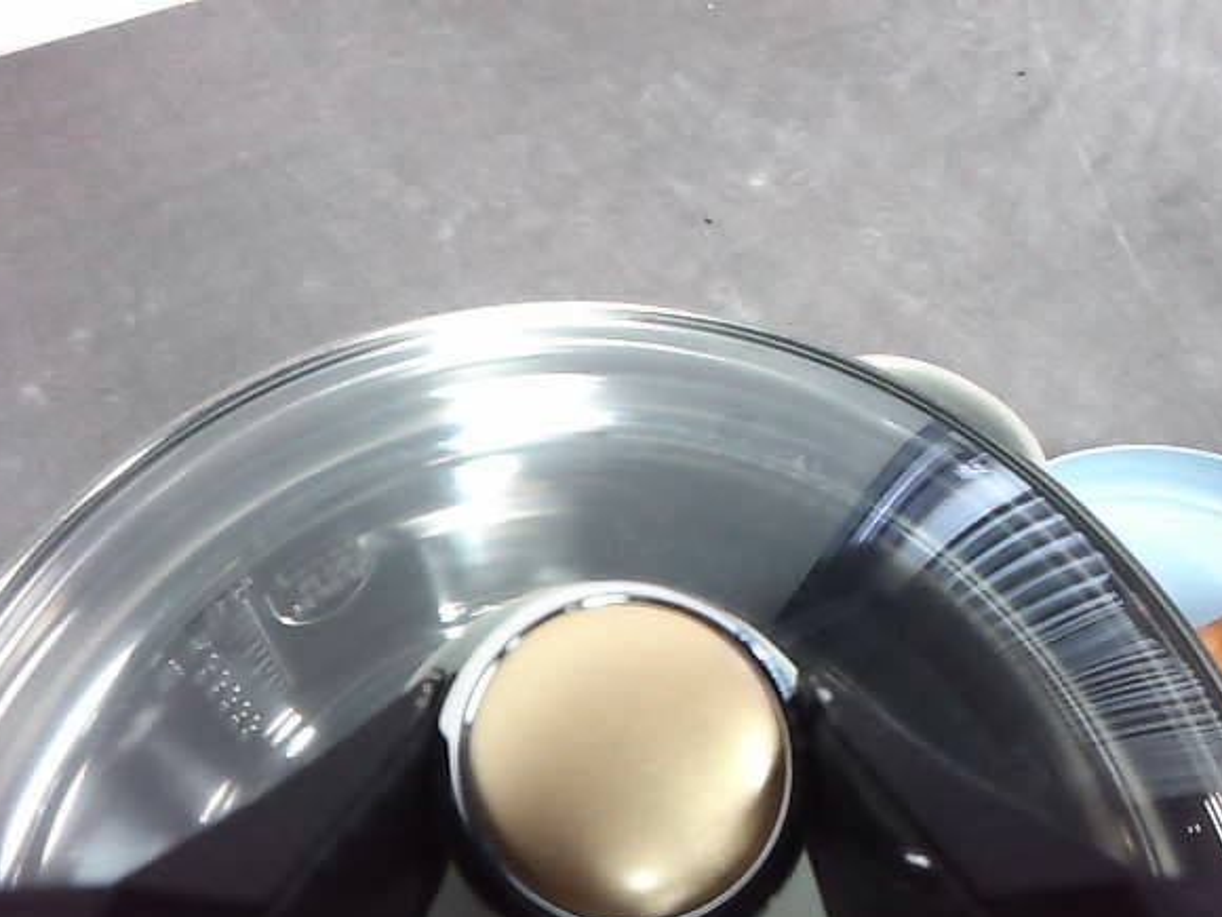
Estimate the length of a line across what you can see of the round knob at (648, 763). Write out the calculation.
Actual size ~ 3.7 cm
Endpoints: (466, 763), (789, 763)
Size in the image = 789 - 466 = 323 px
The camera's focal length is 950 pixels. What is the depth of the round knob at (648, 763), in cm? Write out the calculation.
Depth = focal length * actual size / size in the image = 950 * 3.7 / 323 = 10.9 cm
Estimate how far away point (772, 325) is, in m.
0.424
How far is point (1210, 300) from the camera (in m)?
0.450
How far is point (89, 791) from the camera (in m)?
0.163
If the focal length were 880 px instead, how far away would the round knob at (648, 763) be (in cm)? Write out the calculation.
Depth = focal length * actual size / size in the image = 880 * 3.7 / 323 = 10.1 cm
